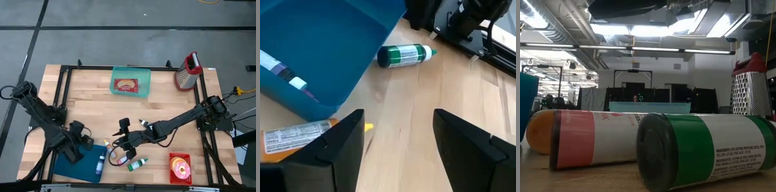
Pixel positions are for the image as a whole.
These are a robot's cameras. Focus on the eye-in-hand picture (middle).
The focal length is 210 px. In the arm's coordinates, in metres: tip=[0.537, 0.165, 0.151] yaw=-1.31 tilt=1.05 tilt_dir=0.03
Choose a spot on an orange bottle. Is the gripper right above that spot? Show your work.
Orange bottle: pixel (298, 137)
Where the gripper would land: (336, 182)
Offset right in the picture ≈ -0.049 m
Offset up in the picture ≈ 0.027 m
Picture right, in the arm's axes = (cos(yaw), sin(yaw)) = (cos(-1.31), sin(-1.31)) = (0.258, -0.966)
Picture up, in the arm's axes = (-sin(yaw), cos(yaw)) = (0.966, 0.258)
Move = offset right · picture right + offset up · picture up = -0.049 · (0.258, -0.966) + 0.027 · (0.966, 0.258) = (0.013, 0.054) m
Goal = tip + move = (0.537, 0.165) + (0.013, 0.054) = (0.550, 0.219) m
Distance to move = √(0.013² + 0.054²) = 0.056 m
Lined up (within 0.02 m)? 0.056 ≥ 0.02, so no
